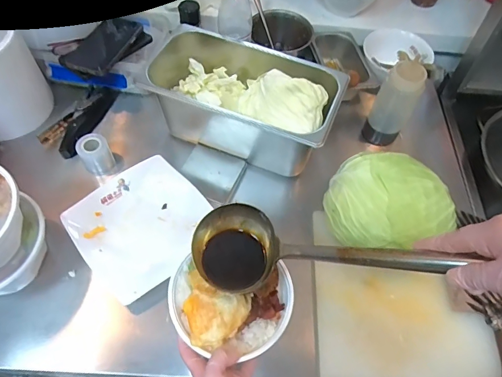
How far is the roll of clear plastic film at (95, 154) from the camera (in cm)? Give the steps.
Opposite edges: (86, 134), (104, 175)
True size ≈ 8.0 cm
Apparent size = √((104 - 86)² + (175 - 134)²) = 45 px
Focal length ≈ 380 px
Distance = focal length · true size / apparent size = 380 · 8.0 / 45 = 67.6 cm
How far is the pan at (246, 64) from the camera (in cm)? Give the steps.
Opposite edges: (146, 64), (331, 129)
True size ≈ 35.0 cm
Apparent size = √((331 - 146)² + (129 - 64)²) = 196 px
Distance = focal length · true size / apparent size = 380 · 35.0 / 196 = 67.9 cm
